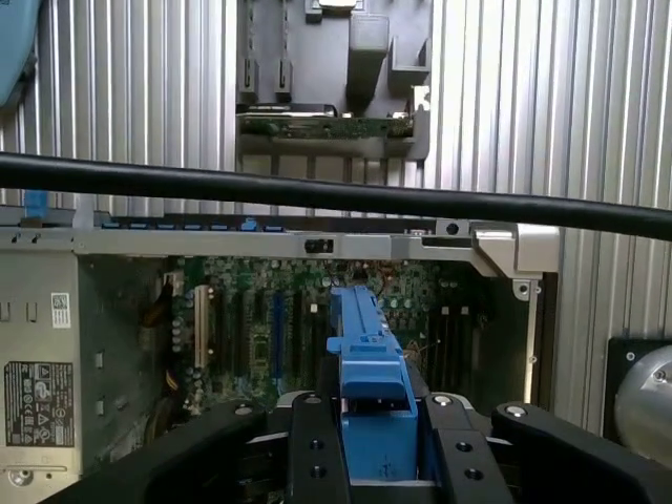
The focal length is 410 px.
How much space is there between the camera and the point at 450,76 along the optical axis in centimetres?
44.3

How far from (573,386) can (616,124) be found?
0.972ft

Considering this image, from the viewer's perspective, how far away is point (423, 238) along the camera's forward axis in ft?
1.000

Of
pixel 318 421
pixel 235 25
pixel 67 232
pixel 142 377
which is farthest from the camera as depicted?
pixel 235 25

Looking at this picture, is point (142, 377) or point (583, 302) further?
point (583, 302)

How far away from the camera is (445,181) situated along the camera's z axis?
45.1 centimetres

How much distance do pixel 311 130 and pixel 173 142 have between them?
0.522 ft

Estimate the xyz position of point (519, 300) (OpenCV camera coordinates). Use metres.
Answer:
(0.139, 0.034, 0.313)

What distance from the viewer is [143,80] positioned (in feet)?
1.457

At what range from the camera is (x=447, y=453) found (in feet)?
0.275

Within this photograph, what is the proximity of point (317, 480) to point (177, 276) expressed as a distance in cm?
38.9

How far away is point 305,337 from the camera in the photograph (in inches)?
17.61

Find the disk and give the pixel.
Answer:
(369, 357)

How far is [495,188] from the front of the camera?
1.482ft

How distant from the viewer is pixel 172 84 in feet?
1.457

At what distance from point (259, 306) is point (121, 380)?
146 mm

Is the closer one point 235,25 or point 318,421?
point 318,421

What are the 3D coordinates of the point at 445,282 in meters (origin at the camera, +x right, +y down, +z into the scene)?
(0.117, 0.028, 0.439)
